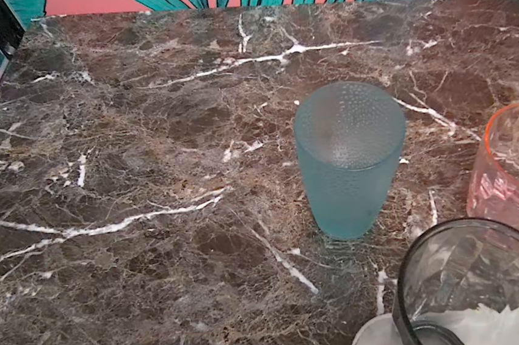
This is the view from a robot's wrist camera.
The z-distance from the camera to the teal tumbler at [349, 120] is 294 mm.
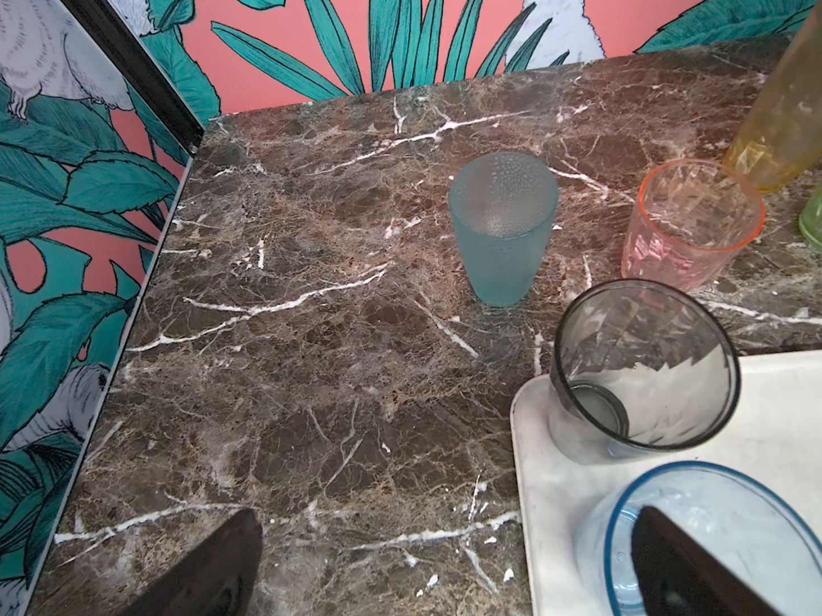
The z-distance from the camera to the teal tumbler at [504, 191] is 280 mm.
